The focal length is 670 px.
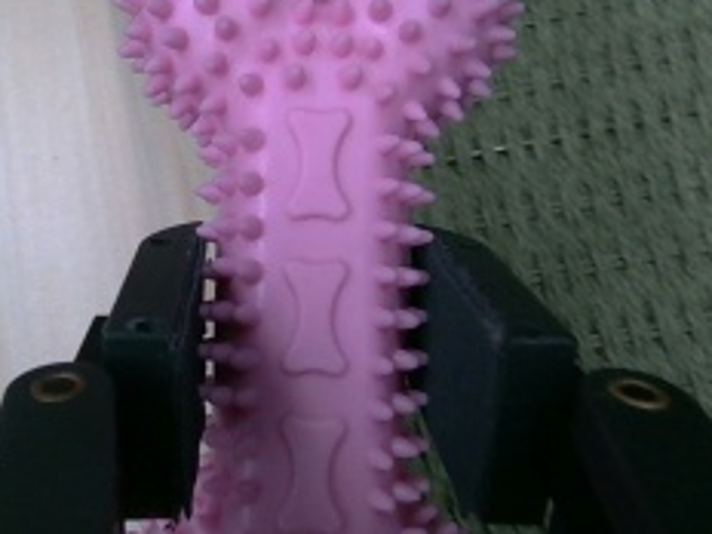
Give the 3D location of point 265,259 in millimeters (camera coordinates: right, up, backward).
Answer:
(-11, 1, -80)

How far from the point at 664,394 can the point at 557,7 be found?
0.241 m

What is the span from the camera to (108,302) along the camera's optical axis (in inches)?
10.04

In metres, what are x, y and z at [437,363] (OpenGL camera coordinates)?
(0.010, -0.012, -0.087)

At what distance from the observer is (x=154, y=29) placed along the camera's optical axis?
3.33 inches

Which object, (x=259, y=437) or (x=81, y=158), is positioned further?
(x=81, y=158)

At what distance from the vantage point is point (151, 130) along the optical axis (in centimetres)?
26.3

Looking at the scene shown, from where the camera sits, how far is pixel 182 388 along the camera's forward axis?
7.0 centimetres

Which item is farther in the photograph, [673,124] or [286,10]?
[673,124]

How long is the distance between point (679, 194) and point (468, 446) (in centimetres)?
22.5

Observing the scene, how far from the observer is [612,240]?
269 millimetres

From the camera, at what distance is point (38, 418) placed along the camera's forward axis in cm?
5.8

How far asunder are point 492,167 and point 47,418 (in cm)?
23.0

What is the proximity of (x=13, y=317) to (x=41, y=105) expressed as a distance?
0.089 m

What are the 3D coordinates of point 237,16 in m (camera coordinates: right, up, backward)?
(-0.014, 0.031, -0.079)

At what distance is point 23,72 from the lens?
0.261m

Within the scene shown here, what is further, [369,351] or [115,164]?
[115,164]

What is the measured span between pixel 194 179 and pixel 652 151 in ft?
0.579

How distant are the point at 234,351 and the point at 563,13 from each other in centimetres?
24.5

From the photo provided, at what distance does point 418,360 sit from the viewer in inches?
3.44

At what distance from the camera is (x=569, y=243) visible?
268 mm
